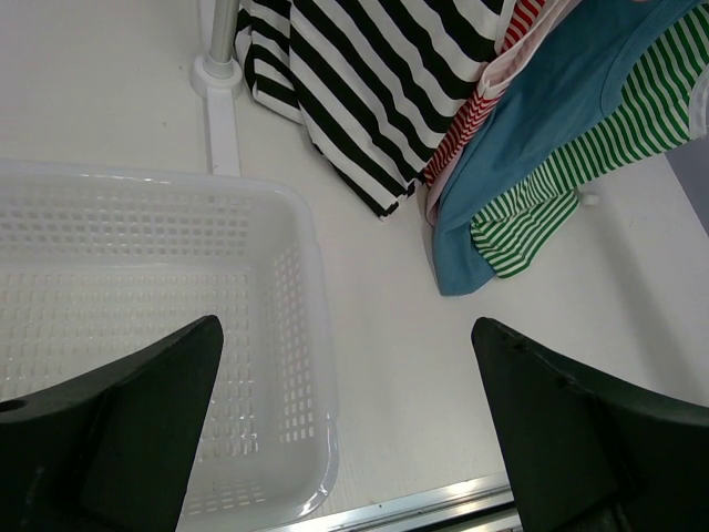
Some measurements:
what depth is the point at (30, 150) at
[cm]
43.0 cm from the camera.

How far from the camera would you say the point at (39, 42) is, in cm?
The camera is 48.2 cm from the point at (39, 42).

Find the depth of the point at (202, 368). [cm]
It's about 12.8 cm away.

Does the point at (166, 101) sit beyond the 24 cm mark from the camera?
yes

